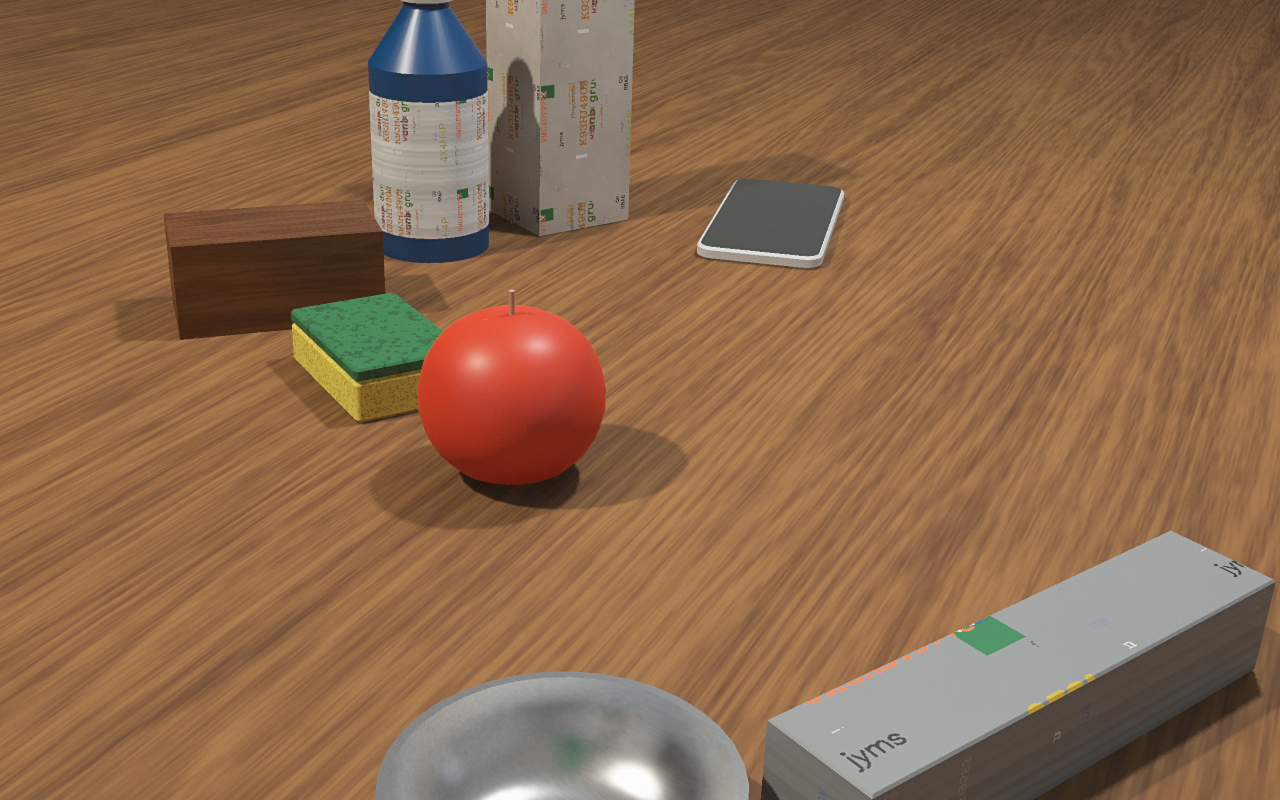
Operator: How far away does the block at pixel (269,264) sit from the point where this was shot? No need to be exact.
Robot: roughly 75 centimetres
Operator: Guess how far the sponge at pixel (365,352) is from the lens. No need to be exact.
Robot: roughly 68 centimetres
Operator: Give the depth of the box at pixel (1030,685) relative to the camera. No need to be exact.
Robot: roughly 44 centimetres
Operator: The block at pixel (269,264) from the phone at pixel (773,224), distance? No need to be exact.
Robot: roughly 33 centimetres
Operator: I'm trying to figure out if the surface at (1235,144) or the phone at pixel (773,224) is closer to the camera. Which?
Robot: the phone at pixel (773,224)
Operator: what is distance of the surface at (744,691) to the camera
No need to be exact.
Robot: roughly 49 centimetres
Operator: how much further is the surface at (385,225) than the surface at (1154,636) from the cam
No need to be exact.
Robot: roughly 41 centimetres
